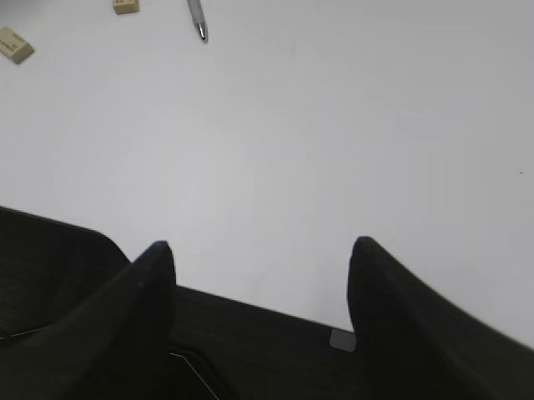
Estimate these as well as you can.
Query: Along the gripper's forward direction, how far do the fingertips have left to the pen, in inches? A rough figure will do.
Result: 13 in
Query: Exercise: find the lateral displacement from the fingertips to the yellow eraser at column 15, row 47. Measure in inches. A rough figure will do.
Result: left: 9 in
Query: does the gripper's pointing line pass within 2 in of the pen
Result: no
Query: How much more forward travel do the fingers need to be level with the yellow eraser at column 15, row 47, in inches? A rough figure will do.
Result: 12 in
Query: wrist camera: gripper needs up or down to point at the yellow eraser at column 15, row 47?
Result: up
